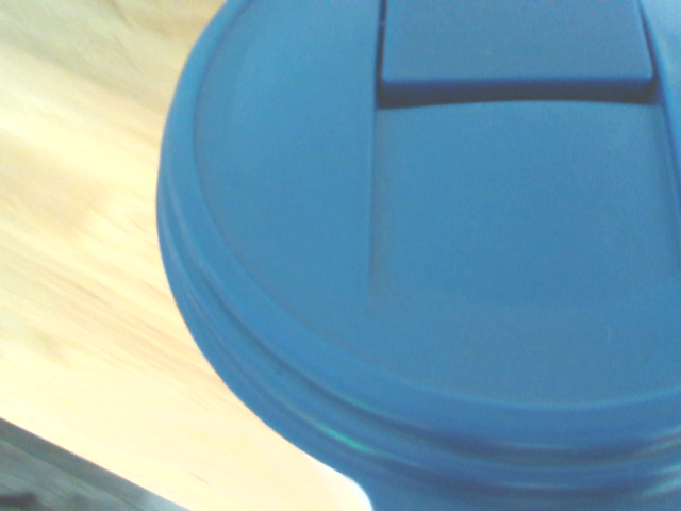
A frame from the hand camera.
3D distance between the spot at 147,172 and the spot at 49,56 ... 10.6 centimetres
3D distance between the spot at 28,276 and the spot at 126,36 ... 17.0 centimetres
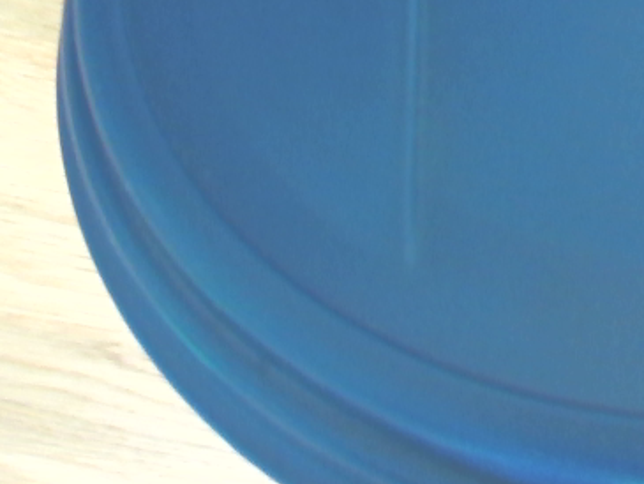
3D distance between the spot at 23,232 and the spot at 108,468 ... 10.5 centimetres
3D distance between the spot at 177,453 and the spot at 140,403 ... 2.8 centimetres
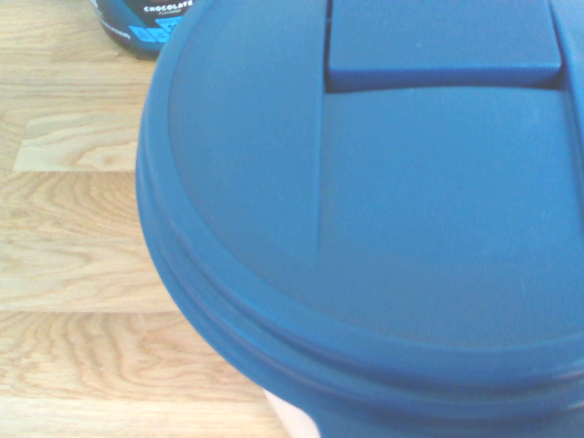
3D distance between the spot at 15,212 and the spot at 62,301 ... 7.8 centimetres
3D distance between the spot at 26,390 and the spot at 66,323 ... 4.1 centimetres
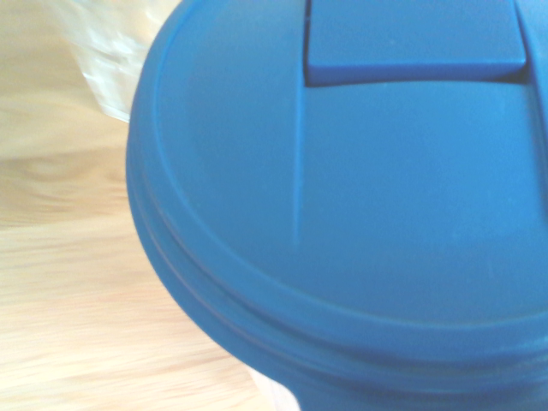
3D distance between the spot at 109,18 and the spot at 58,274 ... 16.6 centimetres
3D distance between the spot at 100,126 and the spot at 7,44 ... 9.9 centimetres
